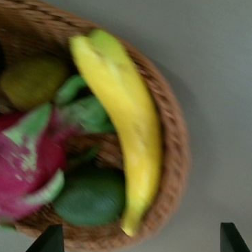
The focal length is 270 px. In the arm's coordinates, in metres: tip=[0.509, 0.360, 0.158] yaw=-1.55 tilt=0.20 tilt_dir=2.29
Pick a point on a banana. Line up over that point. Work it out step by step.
Banana: pixel (127, 123)
Going straight down, the gripper lands at: (163, 167)
Error right in the picture ≈ -0.029 m
Error up in the picture ≈ 0.048 m
Picture right, in the arm's axes = (cos(yaw), sin(yaw)) = (cos(-1.55), sin(-1.55)) = (0.021, -1.000)
Picture up, in the arm's axes = (-sin(yaw), cos(yaw)) = (1.000, 0.021)
Move = error right · picture right + error up · picture up = -0.029 · (0.021, -1.000) + 0.048 · (1.000, 0.021) = (0.047, 0.030) m
Target = tip + move = (0.509, 0.360) + (0.047, 0.030) = (0.556, 0.390) m
Distance to move = √(0.047² + 0.030²) = 0.056 m
Lined up to begin with (within 0.02 m)? 0.056 ≥ 0.02, so no
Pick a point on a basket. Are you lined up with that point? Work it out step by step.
Basket: pixel (175, 150)
Going straight down, the gripper lands at: (163, 167)
Error right in the picture ≈ 0.012 m
Error up in the picture ≈ 0.020 m
Picture right, in the arm's axes = (cos(yaw), sin(yaw)) = (cos(-1.55), sin(-1.55)) = (0.021, -1.000)
Picture up, in the arm's axes = (-sin(yaw), cos(yaw)) = (1.000, 0.021)
Move = error right · picture right + error up · picture up = 0.012 · (0.021, -1.000) + 0.020 · (1.000, 0.021) = (0.020, -0.012) m
Target = tip + move = (0.509, 0.360) + (0.020, -0.012) = (0.529, 0.348) m
Distance to move = √(0.020² + (-0.012)²) = 0.023 m
Lined up (within 0.02 m)? 0.023 ≥ 0.02, so no
